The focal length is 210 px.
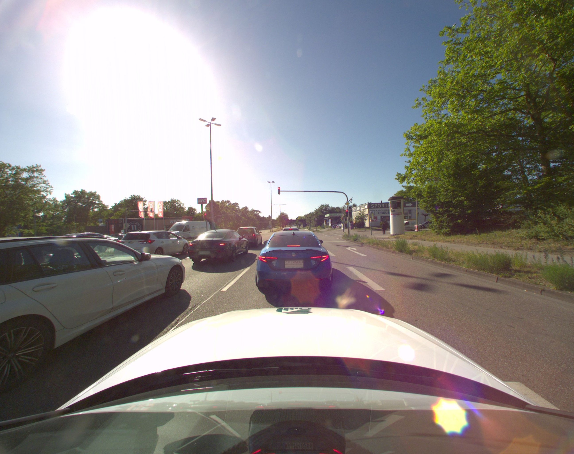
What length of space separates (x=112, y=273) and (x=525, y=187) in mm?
15186

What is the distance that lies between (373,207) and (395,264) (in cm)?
4996

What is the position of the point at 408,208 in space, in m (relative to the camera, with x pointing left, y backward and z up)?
(-30.07, -54.84, 4.34)

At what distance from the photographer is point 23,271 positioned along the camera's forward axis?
275 centimetres

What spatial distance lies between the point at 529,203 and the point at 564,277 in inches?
345

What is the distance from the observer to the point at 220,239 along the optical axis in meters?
8.96

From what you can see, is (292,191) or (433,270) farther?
(292,191)

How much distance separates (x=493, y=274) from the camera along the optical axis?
232 inches

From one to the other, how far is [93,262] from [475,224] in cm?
1849

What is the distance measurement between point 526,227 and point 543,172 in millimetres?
3618

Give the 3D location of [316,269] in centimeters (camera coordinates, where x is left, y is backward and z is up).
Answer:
(-56, -470, -94)

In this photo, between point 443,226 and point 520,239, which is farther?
point 443,226

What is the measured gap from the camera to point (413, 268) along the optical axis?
7.58m

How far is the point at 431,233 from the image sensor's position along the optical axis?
17.4 metres

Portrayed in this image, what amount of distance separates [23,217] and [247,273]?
27684 mm

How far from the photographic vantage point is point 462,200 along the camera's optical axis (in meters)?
13.5

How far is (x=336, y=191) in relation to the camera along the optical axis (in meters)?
24.8

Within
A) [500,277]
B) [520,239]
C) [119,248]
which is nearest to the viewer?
[119,248]

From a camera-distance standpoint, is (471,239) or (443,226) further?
(443,226)

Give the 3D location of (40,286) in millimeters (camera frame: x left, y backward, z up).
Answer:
(2757, -2363, -662)

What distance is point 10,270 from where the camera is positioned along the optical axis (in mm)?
2210

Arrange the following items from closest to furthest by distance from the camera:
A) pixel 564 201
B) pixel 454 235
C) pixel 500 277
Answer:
pixel 500 277 < pixel 564 201 < pixel 454 235

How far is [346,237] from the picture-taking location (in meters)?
23.7
